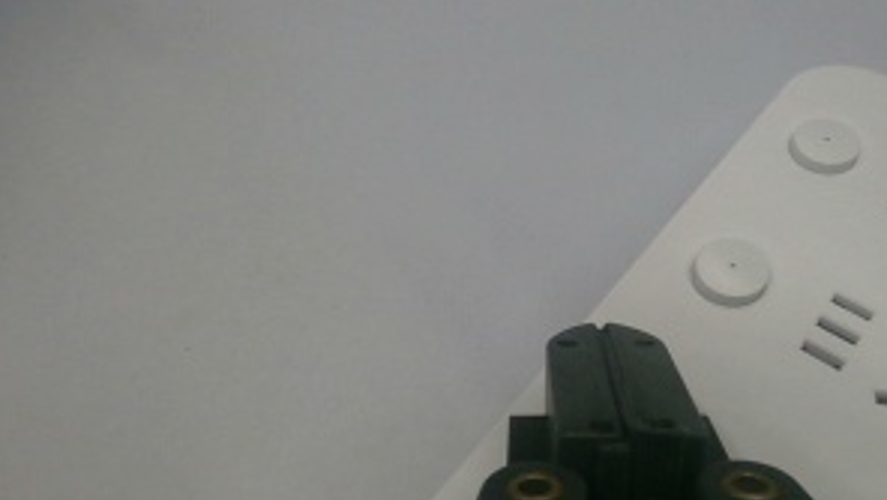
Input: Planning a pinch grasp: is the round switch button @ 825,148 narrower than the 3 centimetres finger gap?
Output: Yes.
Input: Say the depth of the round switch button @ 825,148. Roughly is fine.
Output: 14 centimetres.
